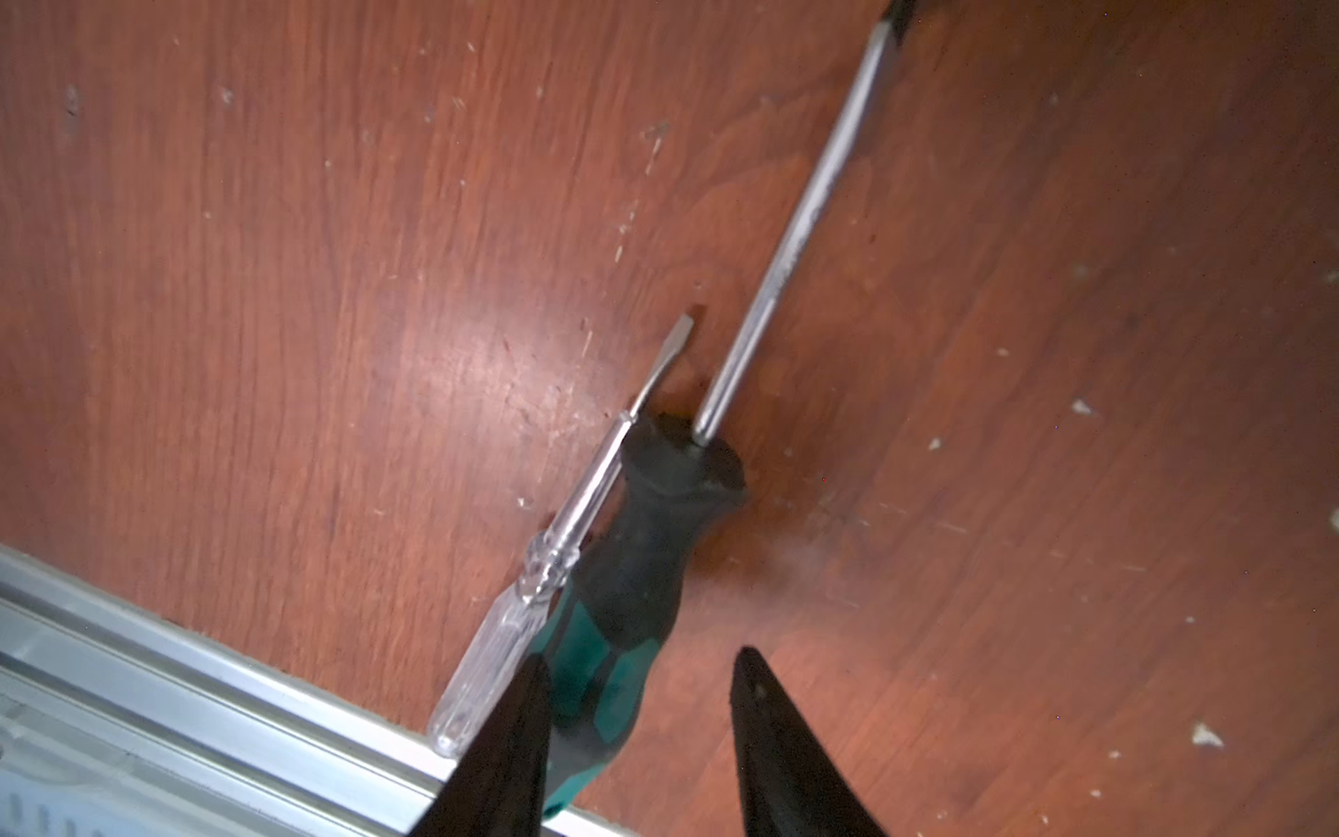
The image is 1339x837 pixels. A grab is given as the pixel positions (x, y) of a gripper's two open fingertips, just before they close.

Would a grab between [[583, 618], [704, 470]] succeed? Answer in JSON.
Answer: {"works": false, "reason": "too_narrow"}

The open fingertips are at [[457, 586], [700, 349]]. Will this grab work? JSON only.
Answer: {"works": false, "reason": "slips"}

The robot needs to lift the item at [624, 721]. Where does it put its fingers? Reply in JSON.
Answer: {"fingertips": [[546, 502], [732, 596]]}

